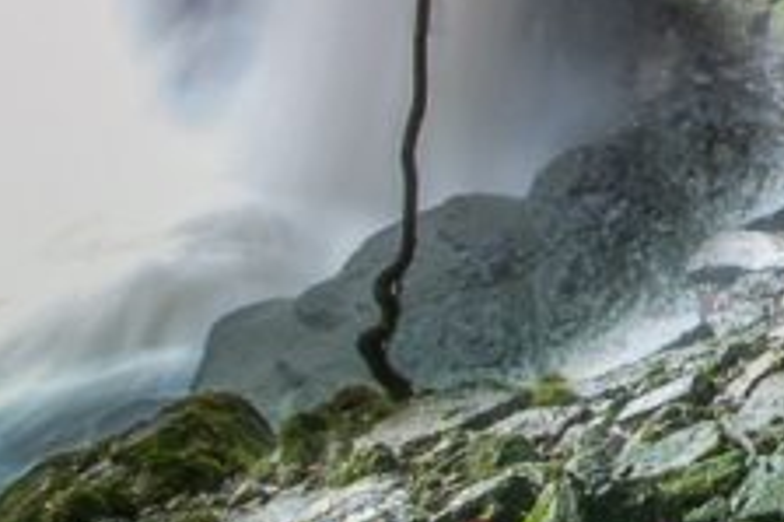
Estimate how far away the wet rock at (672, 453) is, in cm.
338.1
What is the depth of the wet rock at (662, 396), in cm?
383.3
